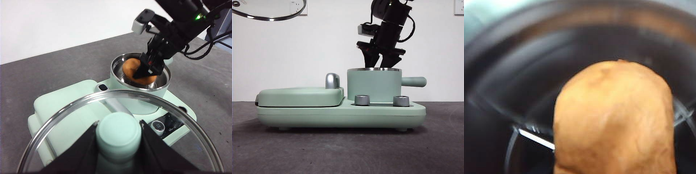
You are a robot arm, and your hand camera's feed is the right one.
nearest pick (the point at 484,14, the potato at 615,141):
The potato at 615,141
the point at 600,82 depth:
95 millimeters
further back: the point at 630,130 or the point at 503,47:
The point at 503,47
